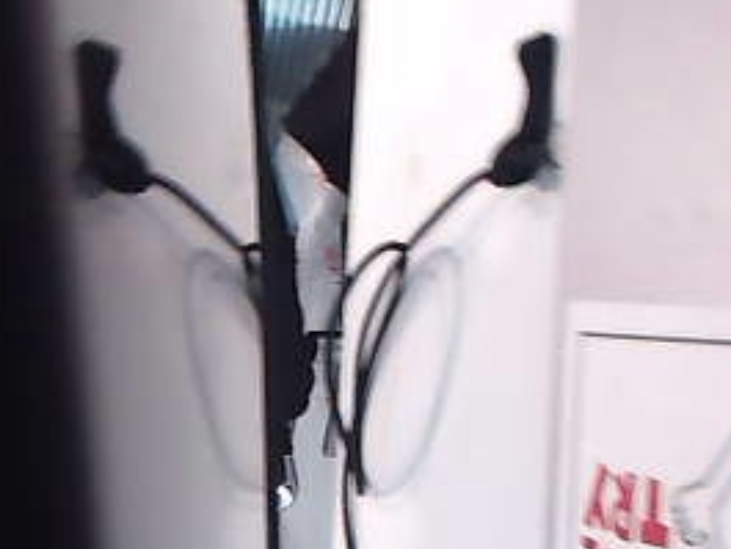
Estimate how far from the lens the spot at pixel (707, 31) is. A rough figure will do. Write numbers in words.
Two hundred ninety-six millimetres
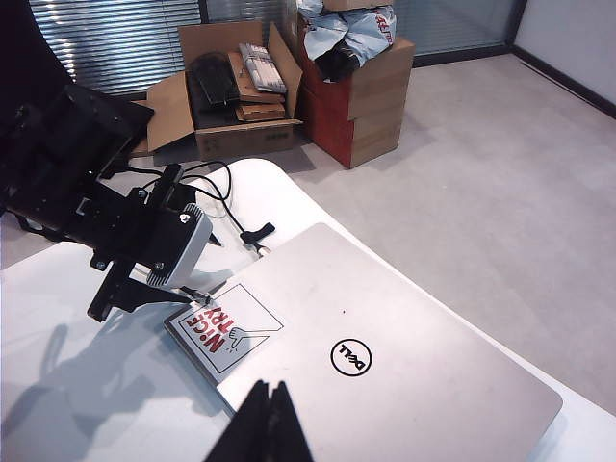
Estimate how far from the lens the spot at pixel (151, 412) is. A rough figure will do. Write numbers in words.
Four hundred two millimetres
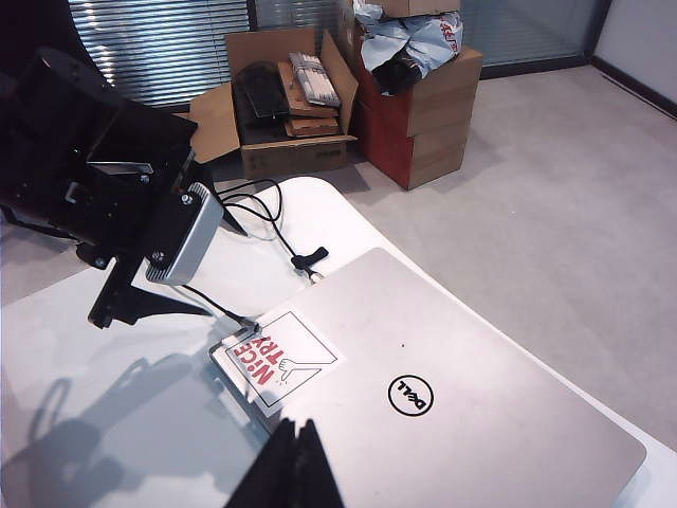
Estimate how far from the lens the spot at pixel (50, 292) is. A rough figure will do. Write numbers in words.
Five hundred thirty-five millimetres
